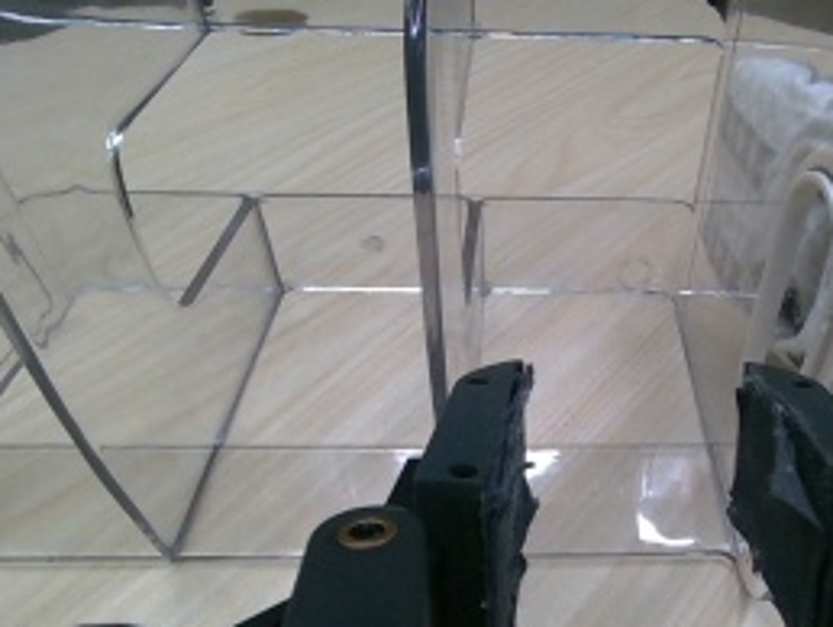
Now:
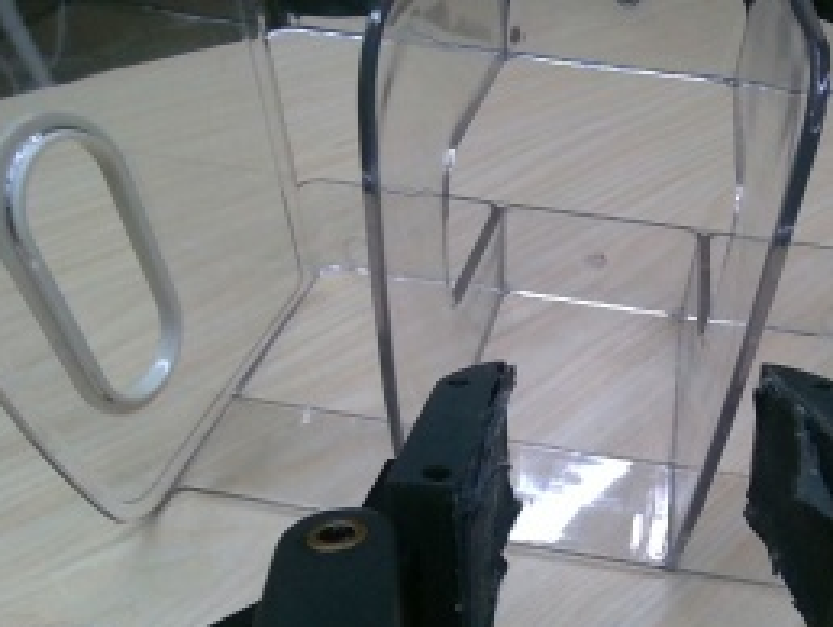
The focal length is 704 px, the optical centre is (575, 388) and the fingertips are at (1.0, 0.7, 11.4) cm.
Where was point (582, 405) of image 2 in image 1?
[364, 400]
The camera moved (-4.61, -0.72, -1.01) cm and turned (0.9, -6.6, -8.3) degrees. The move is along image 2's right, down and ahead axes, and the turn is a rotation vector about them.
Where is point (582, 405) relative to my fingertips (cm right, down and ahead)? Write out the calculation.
Match in image 1: (364, 400)
Lens distortion: small
With the camera's turn undone = (364, 400) rotated by (-0.9, 6.6, 8.3) degrees = (449, 387)
Disparity in x = 449 − 582 = -133 px
Pixels from centre = 449 − 575 = -126 px
Depth = (focal length × move right − pixels from centre × move ahead) / disparity = (704 × (-4.61) − (-126) × (-1.01)) / (-133) = (-3245.44 − 127.26) / (-133) = -3372.7 / (-133) = 25.4 cm
Right of the camera = (x − centre x) × depth / focal length = (582 − 575) × 25.4 / 704 = 0.3 cm
Down from the camera = (y − centre y) × depth / focal length = (405 − 388) × 25.4 / 704 = 0.6 cm
Offset = (right, down, depth) − fingertips = (0.3, 0.6, 25.4) − (1.0, 0.7, 11.4) = (-0.7, -0.1, 14.0) cm
Between the fingers? no
